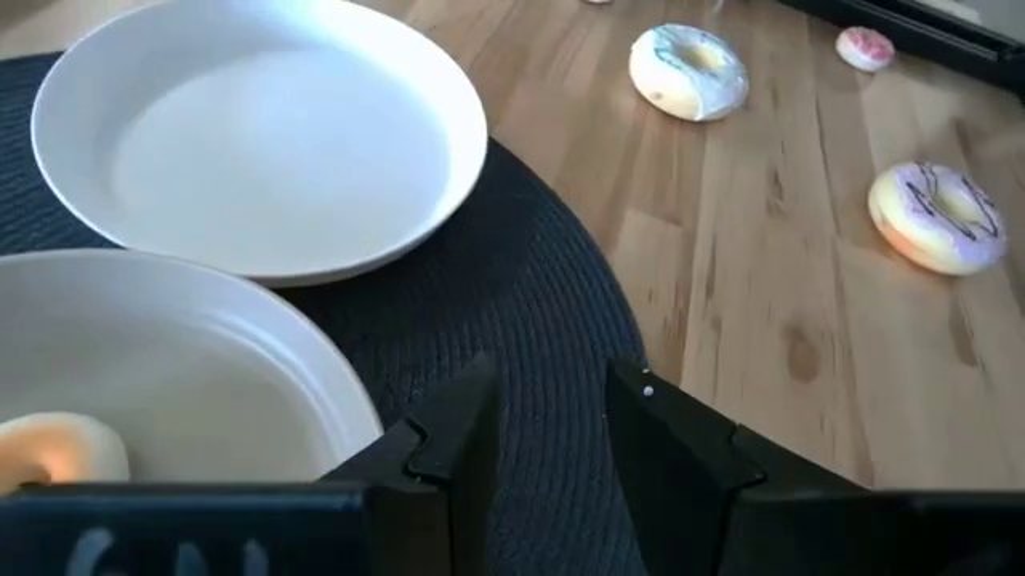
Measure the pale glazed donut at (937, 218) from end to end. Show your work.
True span ≈ 8.0 cm
Opposite edges: (889, 169), (985, 266)
Span in pixels = √((985 − 889)² + (266 − 169)²) = 136 px
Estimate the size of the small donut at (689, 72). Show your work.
True span ≈ 8.2 cm
Opposite edges: (633, 45), (742, 100)
Span in pixels = √((742 − 633)² + (100 − 45)²) = 122 px
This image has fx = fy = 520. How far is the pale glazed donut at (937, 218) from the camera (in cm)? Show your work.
Depth = focal length × true span / span in pixels = 520 × 8.0 / 136 = 30.6 cm
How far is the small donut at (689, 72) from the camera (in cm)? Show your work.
Depth = focal length × true span / span in pixels = 520 × 8.2 / 122 = 35.0 cm
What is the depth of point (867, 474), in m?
0.240
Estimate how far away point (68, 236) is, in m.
0.212
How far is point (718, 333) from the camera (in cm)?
26.5
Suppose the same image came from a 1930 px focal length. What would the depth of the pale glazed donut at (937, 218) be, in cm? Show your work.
Depth = focal length × true span / span in pixels = 1930 × 8.0 / 136 = 113.5 cm
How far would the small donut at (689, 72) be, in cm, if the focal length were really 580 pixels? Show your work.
Depth = focal length × true span / span in pixels = 580 × 8.2 / 122 = 39.0 cm
